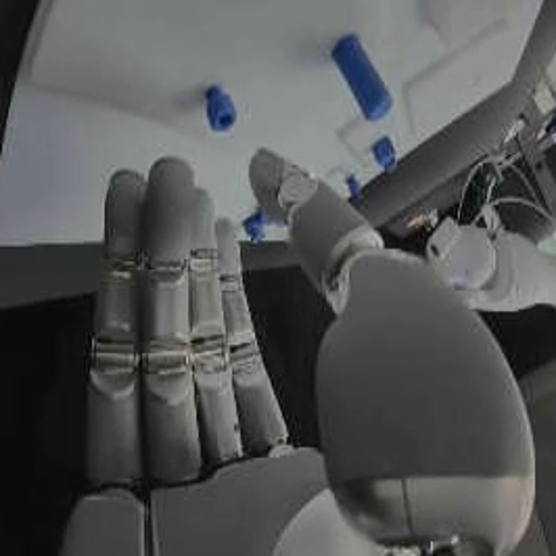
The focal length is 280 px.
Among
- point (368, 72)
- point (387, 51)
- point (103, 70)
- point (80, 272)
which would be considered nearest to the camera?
point (103, 70)

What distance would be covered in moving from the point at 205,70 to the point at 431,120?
28.1cm

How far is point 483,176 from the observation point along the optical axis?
1121mm

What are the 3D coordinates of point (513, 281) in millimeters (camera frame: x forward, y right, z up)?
(352, 373, -2)

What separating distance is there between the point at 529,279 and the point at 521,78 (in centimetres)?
25.6

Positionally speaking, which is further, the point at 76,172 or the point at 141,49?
the point at 76,172

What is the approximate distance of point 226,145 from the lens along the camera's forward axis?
0.18 meters

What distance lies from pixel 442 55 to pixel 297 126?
13.6cm

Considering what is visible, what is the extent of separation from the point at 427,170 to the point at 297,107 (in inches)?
16.83

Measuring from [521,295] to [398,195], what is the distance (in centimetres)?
30.3

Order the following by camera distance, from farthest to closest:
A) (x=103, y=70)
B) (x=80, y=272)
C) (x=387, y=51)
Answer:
1. (x=80, y=272)
2. (x=387, y=51)
3. (x=103, y=70)

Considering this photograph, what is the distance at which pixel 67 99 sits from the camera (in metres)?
0.09

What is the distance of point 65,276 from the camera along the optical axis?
21.3 cm

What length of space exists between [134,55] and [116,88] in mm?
16

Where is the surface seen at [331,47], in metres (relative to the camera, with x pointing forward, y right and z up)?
(0.141, 0.029, 0.108)

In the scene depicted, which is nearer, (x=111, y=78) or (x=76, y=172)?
(x=111, y=78)

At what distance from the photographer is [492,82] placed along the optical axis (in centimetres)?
25.2

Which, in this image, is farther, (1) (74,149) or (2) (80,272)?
(2) (80,272)

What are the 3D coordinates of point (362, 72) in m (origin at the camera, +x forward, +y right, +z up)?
(0.126, 0.042, 0.085)

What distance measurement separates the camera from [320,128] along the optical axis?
21.6 cm

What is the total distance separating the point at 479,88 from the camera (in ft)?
0.84

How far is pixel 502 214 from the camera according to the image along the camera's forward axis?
1.10 m

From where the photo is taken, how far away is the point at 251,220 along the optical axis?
0.959 feet
